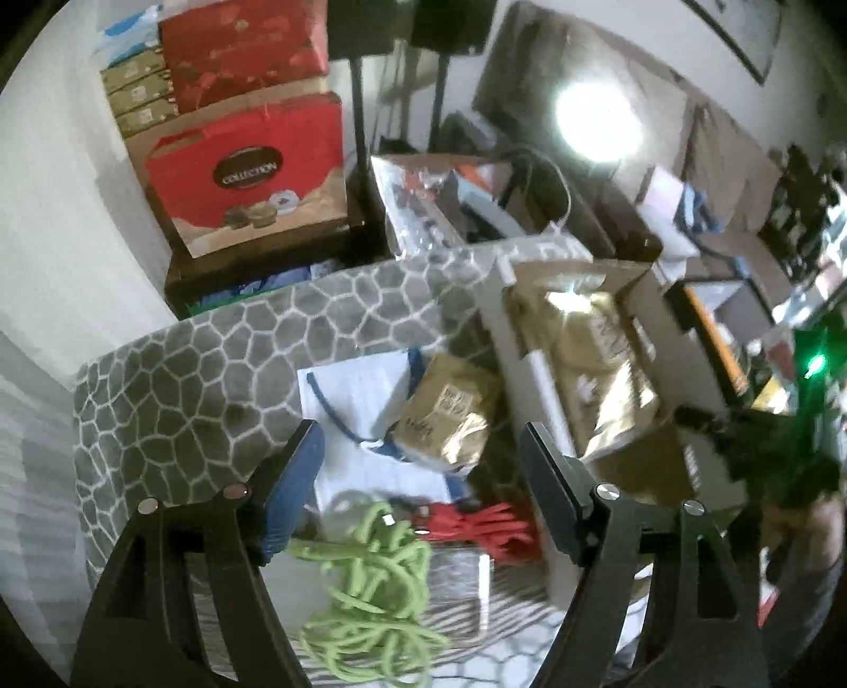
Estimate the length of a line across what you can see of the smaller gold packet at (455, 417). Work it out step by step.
True size ≈ 5.7 cm
Opposite edges: (409, 396), (489, 434)
Size in pixels = √((489 - 409)² + (434 - 396)²) = 89 px
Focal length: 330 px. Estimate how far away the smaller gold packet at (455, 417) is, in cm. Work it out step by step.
Distance = focal length · true size / size in pixels = 330 · 5.7 / 89 = 21.1 cm
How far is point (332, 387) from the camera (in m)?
0.233
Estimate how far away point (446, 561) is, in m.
0.177
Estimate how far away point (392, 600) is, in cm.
13.4
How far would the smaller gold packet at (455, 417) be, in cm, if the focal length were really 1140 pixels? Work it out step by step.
Distance = focal length · true size / size in pixels = 1140 · 5.7 / 89 = 73.0 cm
